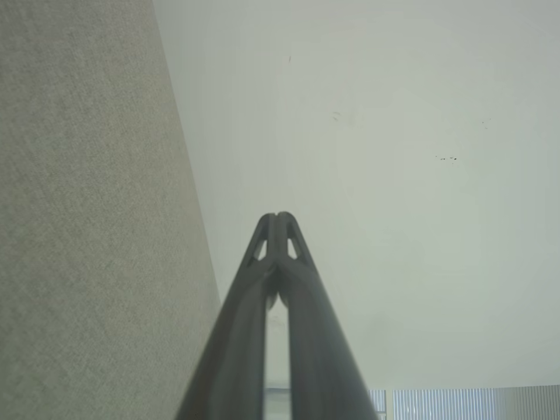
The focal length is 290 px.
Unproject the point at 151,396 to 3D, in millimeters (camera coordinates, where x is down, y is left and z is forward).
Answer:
(174, 118, 269)

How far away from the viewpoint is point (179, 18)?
18.07 inches

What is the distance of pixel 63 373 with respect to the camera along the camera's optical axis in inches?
6.81

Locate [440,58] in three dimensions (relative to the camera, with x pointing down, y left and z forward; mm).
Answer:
(-261, -277, 466)

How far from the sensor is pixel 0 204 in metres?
0.135

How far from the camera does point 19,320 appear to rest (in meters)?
0.145

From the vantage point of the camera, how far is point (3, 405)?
0.139 metres

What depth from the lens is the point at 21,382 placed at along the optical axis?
0.148m

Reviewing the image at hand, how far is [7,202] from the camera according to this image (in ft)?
0.456

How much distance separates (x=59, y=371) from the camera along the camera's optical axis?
0.557ft

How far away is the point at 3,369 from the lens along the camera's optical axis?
13.9 cm
